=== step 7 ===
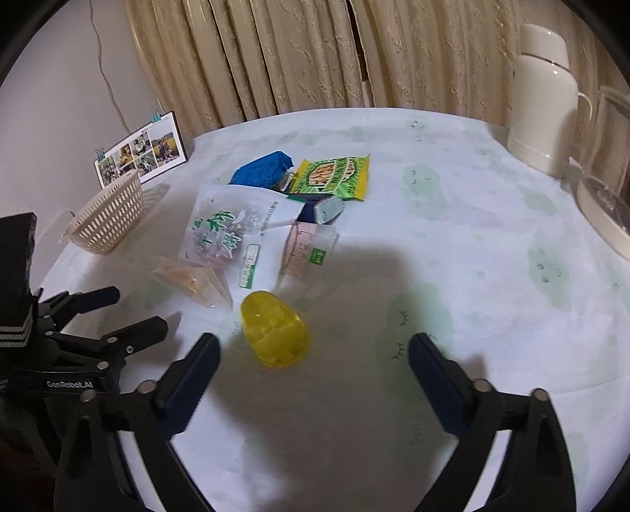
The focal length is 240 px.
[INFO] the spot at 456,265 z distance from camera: 152 mm.
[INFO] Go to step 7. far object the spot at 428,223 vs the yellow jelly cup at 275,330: The spot at 428,223.
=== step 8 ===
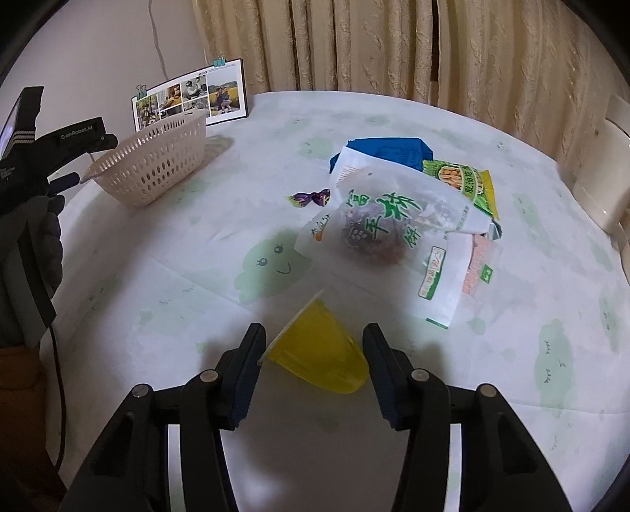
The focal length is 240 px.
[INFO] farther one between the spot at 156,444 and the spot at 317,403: The spot at 317,403.
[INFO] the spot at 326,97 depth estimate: 410 mm.
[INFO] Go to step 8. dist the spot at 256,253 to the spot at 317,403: 110 mm.
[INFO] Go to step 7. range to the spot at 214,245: 171 mm.
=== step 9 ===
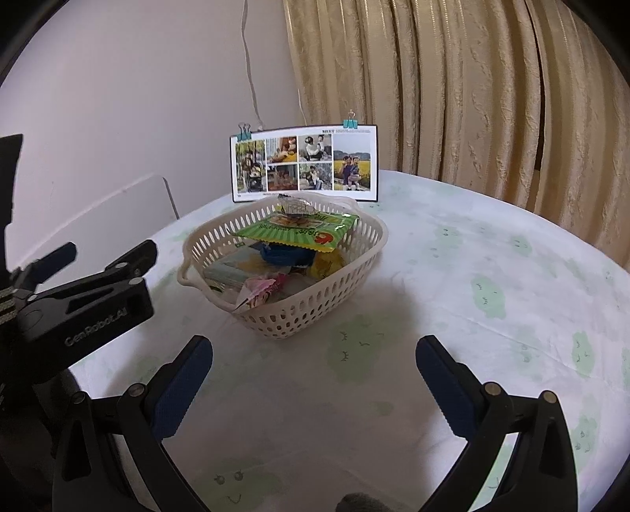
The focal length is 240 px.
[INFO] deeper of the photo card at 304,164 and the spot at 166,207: The spot at 166,207.
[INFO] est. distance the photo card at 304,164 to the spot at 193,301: 312 mm.
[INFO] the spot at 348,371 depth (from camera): 176 mm.
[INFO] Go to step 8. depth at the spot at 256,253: 172 mm.
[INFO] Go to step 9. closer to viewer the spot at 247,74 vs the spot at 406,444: The spot at 406,444.
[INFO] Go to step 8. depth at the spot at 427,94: 603 mm.
